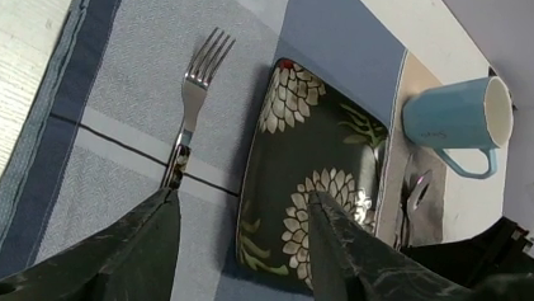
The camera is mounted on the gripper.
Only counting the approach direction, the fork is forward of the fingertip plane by 24.3 cm.
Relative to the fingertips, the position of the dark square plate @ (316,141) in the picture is higher.
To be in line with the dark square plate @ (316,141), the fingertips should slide 5.9 cm right.
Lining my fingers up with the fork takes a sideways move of 3.7 cm left.
